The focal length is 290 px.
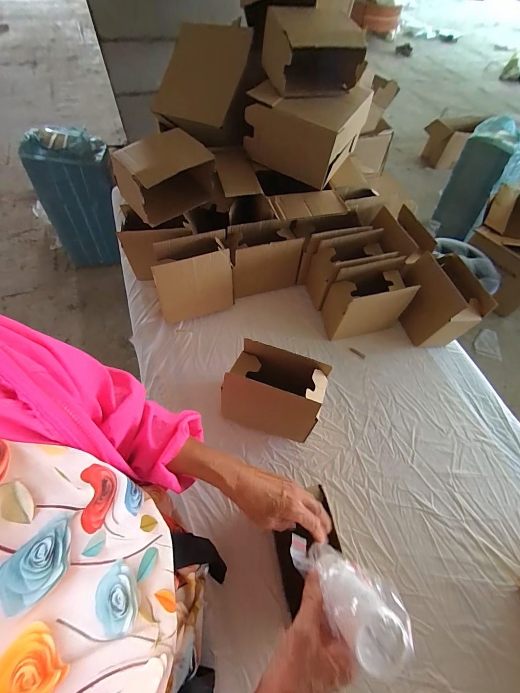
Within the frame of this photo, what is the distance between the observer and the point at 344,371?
70.1 cm

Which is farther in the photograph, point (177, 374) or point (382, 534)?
point (177, 374)

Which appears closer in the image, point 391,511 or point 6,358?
point 6,358

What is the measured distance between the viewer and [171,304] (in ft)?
2.273

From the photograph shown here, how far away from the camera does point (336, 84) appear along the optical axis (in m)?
0.703

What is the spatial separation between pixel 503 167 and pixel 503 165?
10mm

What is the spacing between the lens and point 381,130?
910 millimetres

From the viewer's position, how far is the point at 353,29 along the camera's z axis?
620 mm

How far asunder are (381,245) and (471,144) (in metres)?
1.591

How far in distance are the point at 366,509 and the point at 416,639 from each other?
0.612ft

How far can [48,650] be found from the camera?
0.157 m

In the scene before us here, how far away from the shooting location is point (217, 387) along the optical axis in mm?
673

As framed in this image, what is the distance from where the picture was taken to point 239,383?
0.503 meters

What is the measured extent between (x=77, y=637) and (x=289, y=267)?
75.2 centimetres

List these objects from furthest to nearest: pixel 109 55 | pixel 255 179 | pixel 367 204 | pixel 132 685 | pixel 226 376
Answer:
pixel 109 55
pixel 367 204
pixel 255 179
pixel 226 376
pixel 132 685

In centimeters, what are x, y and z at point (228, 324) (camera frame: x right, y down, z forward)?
(-8.1, -5.6, 75.4)

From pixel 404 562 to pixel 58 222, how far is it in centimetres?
192.4

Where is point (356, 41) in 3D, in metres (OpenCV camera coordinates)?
(0.200, -0.628, 0.606)

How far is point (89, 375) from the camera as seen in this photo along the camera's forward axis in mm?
303

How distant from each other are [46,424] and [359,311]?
0.599 meters

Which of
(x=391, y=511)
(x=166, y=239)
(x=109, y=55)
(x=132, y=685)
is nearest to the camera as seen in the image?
(x=132, y=685)

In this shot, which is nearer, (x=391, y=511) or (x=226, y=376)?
(x=226, y=376)

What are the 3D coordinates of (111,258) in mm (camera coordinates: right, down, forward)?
(-874, -521, 1733)
